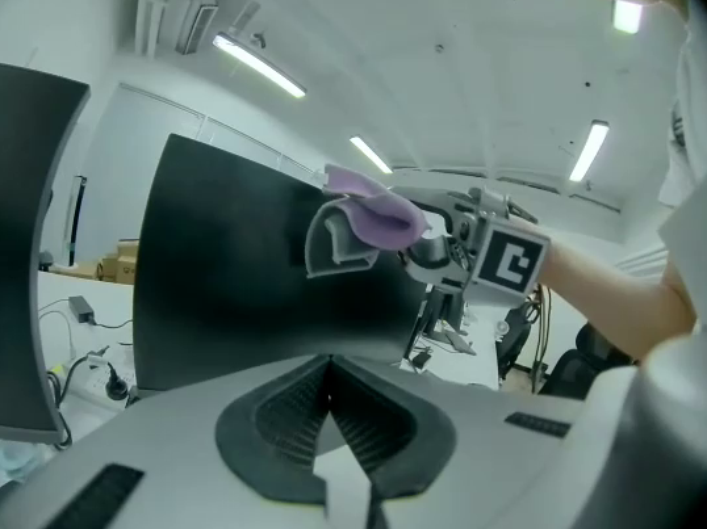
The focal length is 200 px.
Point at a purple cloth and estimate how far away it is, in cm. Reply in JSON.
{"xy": [385, 219], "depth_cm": 19.4}
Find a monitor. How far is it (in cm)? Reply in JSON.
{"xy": [225, 299], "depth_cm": 22.1}
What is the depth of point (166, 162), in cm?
16.1
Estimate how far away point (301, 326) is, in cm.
28.6
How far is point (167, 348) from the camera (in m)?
0.189
